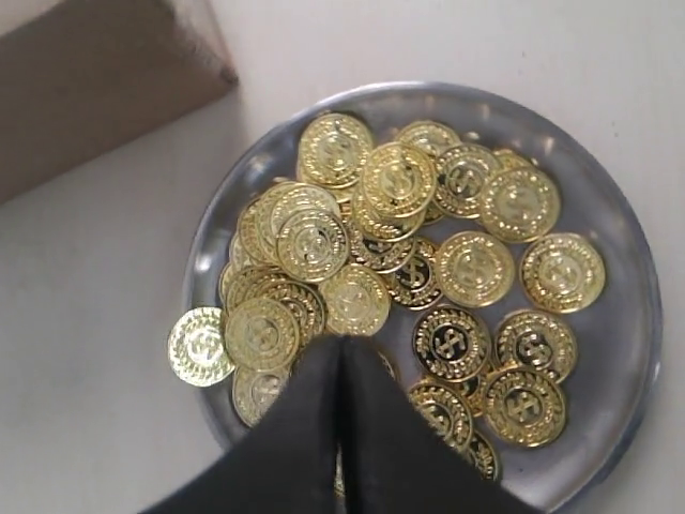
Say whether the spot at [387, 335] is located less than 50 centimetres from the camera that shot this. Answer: Yep
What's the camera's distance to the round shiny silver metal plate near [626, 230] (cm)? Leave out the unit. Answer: 22.2
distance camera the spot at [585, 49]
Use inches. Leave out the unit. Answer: 9.3
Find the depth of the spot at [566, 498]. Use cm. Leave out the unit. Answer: 21.5
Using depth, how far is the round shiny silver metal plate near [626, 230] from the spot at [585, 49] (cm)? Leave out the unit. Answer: 8.2
